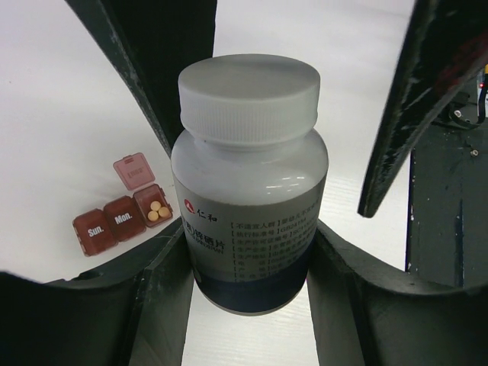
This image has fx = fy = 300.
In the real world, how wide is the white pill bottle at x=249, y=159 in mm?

43 millimetres.

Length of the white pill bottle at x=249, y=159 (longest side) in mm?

89 millimetres.

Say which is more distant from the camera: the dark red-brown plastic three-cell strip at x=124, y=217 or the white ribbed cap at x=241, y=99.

The dark red-brown plastic three-cell strip.

